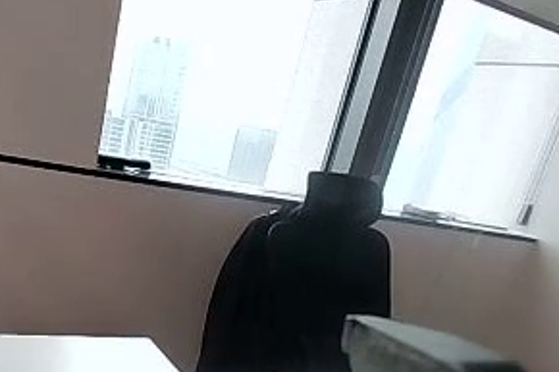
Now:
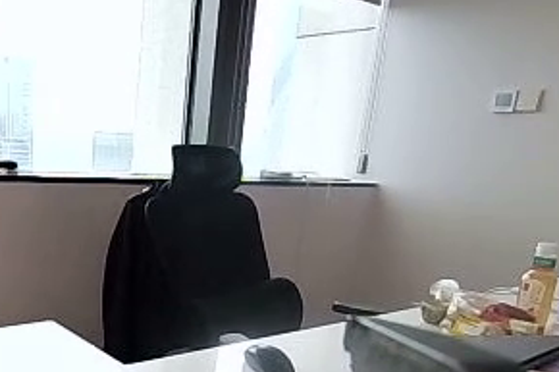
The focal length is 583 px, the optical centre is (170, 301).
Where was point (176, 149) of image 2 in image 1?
[313, 175]
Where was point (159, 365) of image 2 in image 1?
out of view
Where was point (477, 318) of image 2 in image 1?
out of view
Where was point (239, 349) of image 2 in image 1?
out of view
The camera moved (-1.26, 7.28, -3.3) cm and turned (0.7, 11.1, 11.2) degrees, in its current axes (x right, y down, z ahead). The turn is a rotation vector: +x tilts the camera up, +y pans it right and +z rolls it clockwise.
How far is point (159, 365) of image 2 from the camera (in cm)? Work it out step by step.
In image 1: out of view, so can't triangulate
Depth by eye ≈ 93.0 cm
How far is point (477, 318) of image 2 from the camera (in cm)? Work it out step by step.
In image 1: out of view, so can't triangulate
Depth by eye ≈ 118.9 cm
